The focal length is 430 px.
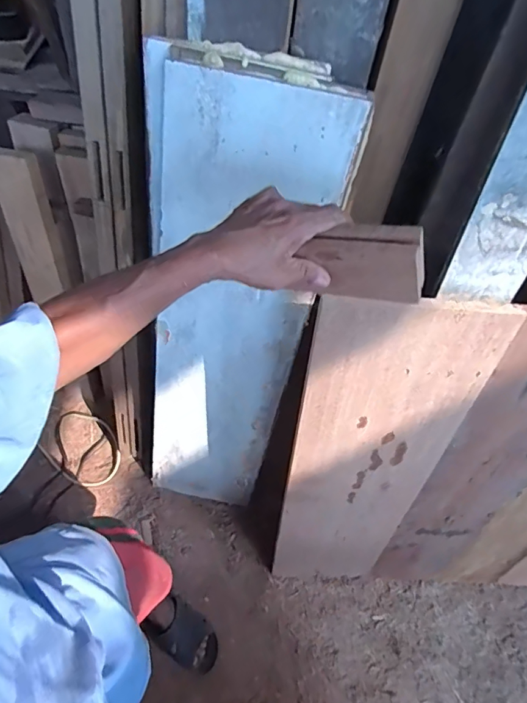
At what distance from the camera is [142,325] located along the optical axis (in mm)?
440

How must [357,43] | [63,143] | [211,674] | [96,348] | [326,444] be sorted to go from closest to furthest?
[96,348] → [357,43] → [326,444] → [63,143] → [211,674]

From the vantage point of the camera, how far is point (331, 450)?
2.660 feet

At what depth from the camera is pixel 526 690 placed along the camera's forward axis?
3.826 ft

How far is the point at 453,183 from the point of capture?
709mm

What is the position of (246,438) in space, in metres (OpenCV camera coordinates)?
(-0.043, 0.215, 1.070)

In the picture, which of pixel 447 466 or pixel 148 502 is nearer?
pixel 447 466

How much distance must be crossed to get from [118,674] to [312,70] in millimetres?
777

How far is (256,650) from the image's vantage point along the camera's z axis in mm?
1169

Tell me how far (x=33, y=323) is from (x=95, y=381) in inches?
41.46

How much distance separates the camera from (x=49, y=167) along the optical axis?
40.62 inches

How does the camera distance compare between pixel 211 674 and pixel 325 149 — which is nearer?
pixel 325 149

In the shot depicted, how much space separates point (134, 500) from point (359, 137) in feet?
3.715

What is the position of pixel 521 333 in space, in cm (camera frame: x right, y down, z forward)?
(36.5, -2.6, 61.3)

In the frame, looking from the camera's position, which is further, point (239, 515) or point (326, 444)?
point (239, 515)

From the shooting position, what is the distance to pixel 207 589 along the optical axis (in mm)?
1225

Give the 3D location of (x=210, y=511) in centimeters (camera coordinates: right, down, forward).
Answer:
(-15.9, 48.3, 130.4)

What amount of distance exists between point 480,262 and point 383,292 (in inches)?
9.55

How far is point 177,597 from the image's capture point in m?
1.216

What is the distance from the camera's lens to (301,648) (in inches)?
46.22

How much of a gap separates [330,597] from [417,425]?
742mm

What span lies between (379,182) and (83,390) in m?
1.081

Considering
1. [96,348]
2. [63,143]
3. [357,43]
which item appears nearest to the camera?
[96,348]
